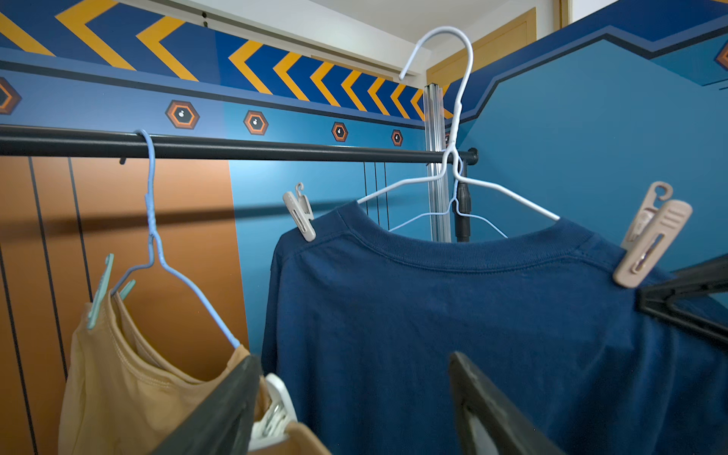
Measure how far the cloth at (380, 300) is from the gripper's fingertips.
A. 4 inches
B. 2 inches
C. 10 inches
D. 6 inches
D
